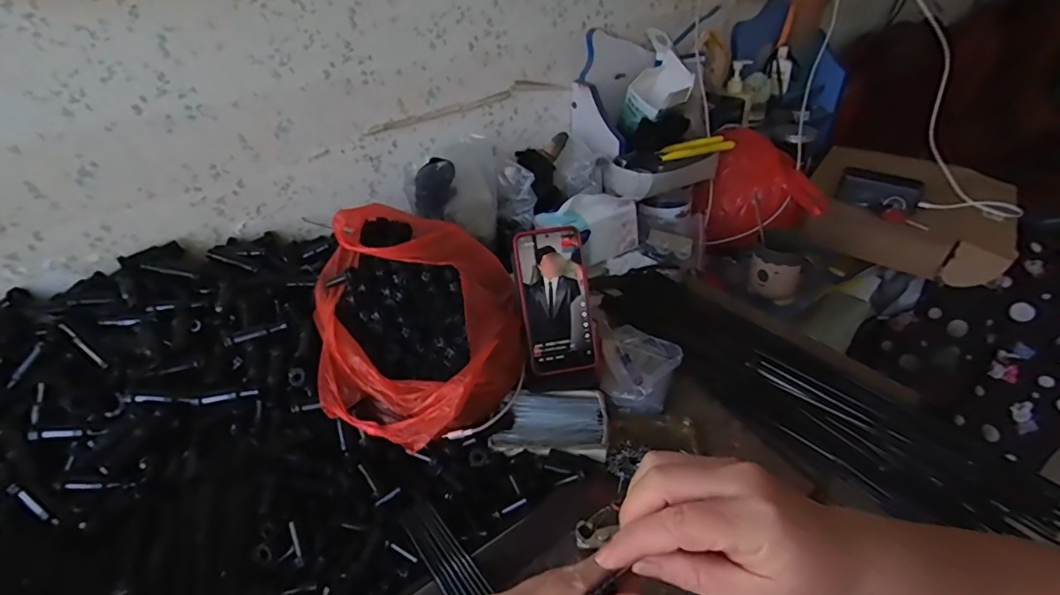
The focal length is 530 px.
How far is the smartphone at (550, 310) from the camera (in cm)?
60.3
